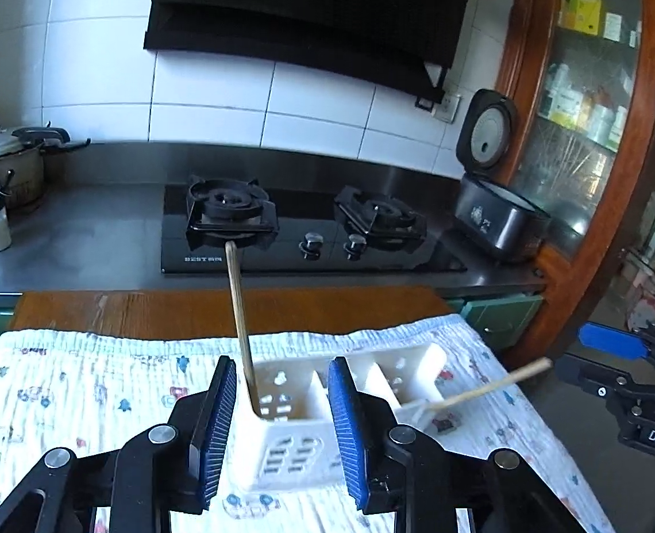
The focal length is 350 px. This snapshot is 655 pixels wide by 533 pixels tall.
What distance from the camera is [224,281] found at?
0.60m

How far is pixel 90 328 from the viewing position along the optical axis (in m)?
0.41

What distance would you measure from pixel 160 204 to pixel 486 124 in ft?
3.36

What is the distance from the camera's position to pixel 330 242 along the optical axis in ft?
2.71

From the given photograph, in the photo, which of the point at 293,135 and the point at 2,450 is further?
the point at 293,135

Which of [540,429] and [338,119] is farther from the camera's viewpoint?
[338,119]

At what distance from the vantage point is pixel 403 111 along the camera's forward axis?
1.09 meters

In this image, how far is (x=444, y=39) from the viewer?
89.5 cm

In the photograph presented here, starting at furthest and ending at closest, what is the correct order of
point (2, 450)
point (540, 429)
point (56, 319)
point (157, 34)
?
point (157, 34)
point (540, 429)
point (56, 319)
point (2, 450)

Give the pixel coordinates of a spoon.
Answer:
(505,380)

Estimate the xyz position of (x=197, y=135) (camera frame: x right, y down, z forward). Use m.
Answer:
(-0.356, -0.372, 0.904)

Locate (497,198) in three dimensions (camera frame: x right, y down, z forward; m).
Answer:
(0.509, -0.201, 0.954)

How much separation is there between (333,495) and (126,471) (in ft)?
1.06

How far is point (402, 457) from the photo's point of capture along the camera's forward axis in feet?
0.24

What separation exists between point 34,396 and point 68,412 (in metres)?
0.05

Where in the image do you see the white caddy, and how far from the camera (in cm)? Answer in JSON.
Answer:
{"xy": [296, 424], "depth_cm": 22.9}

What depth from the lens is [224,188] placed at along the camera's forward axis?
32.72 inches

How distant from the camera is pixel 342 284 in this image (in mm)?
690

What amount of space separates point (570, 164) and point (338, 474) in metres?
1.21
